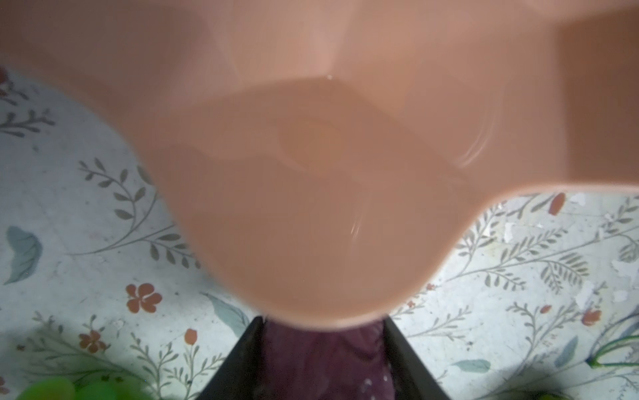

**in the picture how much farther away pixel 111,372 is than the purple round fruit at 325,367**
Around 0.05 metres

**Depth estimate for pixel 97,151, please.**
Around 0.09 metres

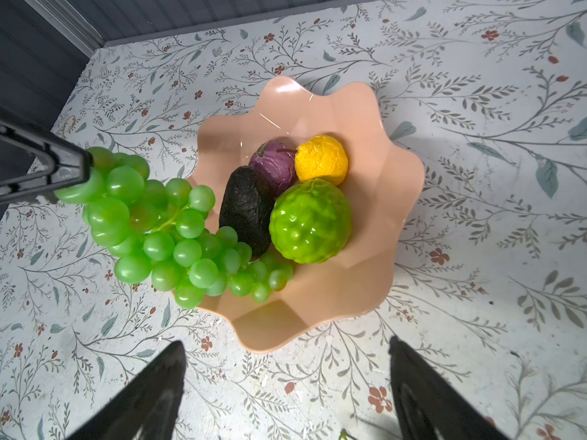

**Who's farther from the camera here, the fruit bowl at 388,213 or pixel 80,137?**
Pixel 80,137

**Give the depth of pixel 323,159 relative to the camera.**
Around 0.23 metres

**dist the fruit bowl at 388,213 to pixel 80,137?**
Around 0.60 metres

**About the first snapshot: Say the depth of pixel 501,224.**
Around 0.11 metres

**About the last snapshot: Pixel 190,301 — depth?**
Around 0.17 metres

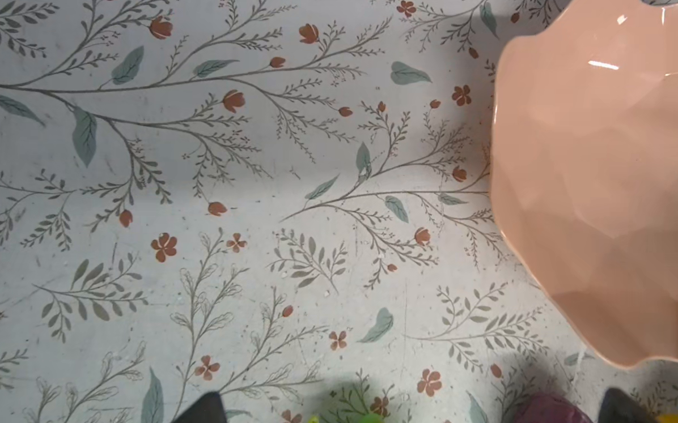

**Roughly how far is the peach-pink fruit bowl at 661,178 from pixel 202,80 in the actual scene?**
Around 0.36 metres

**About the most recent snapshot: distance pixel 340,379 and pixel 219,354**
Around 0.08 metres

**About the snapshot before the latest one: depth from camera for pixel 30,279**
Around 0.40 metres

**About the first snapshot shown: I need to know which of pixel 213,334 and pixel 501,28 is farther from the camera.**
Pixel 213,334

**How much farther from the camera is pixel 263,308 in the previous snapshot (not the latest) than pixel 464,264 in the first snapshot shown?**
0.11 metres

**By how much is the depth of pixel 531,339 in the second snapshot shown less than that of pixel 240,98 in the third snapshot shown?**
0.10 metres

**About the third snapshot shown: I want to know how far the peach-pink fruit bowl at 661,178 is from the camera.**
Around 0.26 metres

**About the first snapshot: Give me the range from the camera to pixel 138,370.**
Around 0.12 metres

